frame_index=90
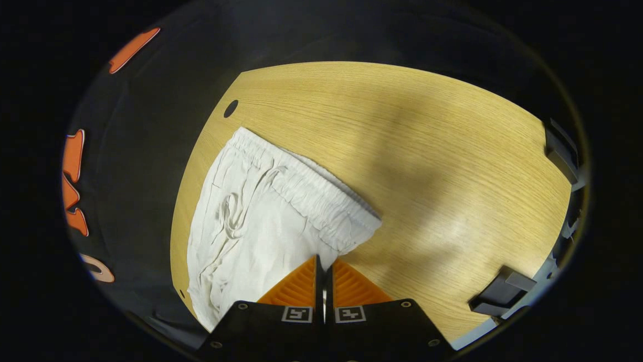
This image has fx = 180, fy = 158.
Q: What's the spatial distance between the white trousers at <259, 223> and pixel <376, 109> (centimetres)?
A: 21 centimeters
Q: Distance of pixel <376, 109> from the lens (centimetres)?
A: 18 centimeters
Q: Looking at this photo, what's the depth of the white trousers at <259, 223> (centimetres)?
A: 20 centimeters
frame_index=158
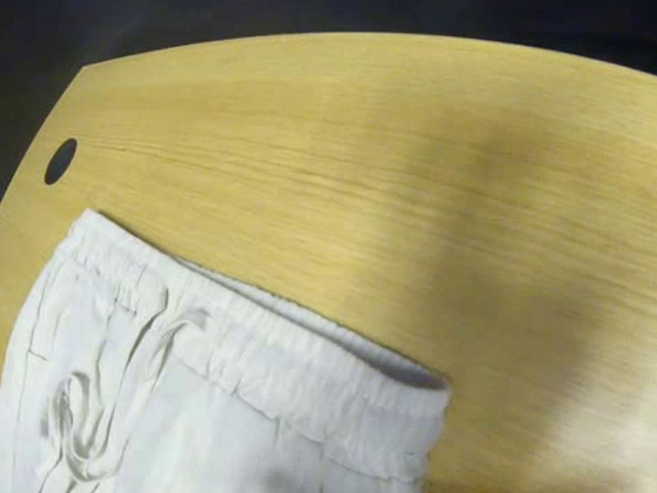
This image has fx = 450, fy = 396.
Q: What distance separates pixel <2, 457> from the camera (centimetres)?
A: 26 centimeters
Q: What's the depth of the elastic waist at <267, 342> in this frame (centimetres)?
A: 19 centimeters
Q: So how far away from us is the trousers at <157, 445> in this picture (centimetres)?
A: 19 centimeters
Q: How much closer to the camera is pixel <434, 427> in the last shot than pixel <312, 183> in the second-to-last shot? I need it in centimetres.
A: 3 centimeters
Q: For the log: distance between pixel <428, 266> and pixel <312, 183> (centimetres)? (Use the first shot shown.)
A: 15 centimeters
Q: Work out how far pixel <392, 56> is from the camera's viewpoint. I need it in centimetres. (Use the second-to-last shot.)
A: 47 centimeters
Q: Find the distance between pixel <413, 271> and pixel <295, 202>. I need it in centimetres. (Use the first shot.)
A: 14 centimeters
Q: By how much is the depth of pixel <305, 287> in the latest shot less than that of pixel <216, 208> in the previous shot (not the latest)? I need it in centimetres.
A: 6 centimeters
